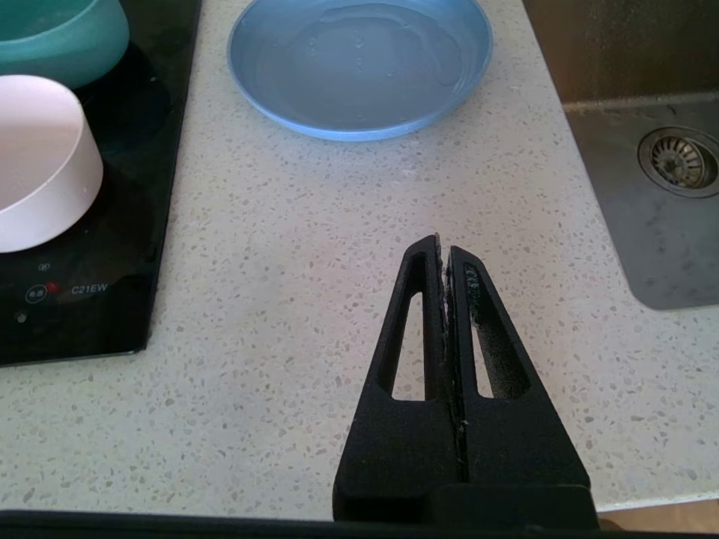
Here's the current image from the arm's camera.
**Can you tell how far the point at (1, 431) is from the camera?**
It's about 28.0 cm away.

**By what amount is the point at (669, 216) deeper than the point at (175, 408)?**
Just about 28.9 cm.

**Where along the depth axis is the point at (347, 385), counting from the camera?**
The depth is 27.7 cm.

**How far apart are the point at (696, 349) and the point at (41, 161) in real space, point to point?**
44.3 cm or so.

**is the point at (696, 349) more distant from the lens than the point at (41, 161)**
no

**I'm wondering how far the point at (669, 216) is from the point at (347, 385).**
approx 49.7 cm

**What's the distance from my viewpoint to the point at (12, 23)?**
Looks like 40.0 cm.

